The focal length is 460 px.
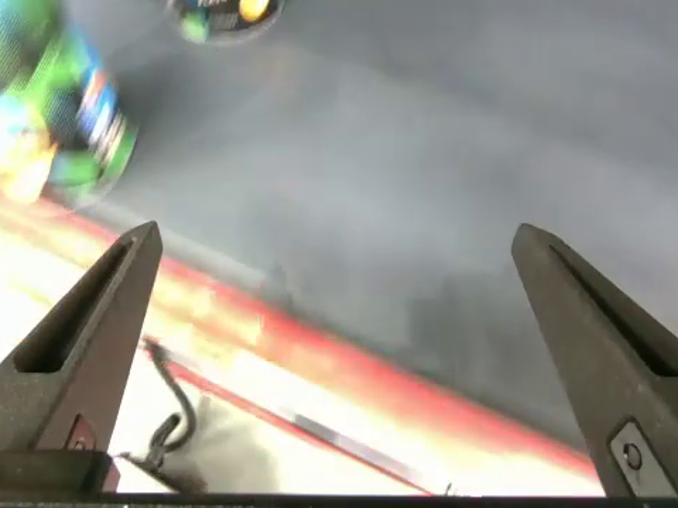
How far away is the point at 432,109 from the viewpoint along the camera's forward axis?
0.245 metres

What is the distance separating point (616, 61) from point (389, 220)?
0.530ft

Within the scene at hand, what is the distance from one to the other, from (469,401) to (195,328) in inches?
4.64

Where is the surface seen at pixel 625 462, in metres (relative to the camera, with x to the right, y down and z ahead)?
(0.047, 0.035, 0.083)

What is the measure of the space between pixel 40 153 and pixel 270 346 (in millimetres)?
125

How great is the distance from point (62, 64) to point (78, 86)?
0.50 inches

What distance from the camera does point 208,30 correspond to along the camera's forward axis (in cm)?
25.9

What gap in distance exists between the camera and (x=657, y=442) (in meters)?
0.075

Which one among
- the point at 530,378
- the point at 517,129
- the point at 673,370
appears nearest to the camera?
the point at 673,370

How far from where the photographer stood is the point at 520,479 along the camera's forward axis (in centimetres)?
19.6

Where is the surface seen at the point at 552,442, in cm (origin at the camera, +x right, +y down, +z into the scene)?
(8.2, 7.3, 18.8)

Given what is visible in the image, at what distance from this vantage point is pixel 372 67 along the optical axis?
255 millimetres

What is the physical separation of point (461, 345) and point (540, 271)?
0.092 m

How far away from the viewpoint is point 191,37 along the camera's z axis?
0.847ft

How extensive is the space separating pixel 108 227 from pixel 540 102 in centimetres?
22.4

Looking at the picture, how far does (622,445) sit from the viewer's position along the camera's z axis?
0.083 metres

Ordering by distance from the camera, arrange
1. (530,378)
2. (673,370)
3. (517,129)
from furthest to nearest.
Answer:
1. (517,129)
2. (530,378)
3. (673,370)

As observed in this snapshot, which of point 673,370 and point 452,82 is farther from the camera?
point 452,82

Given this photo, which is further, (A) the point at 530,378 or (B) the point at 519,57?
(B) the point at 519,57

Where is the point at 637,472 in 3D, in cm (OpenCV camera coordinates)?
(4.8, 3.5, 7.9)

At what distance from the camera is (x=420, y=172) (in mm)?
229

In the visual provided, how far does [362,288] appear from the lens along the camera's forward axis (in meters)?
0.203

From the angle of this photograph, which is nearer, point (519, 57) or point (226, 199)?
point (226, 199)
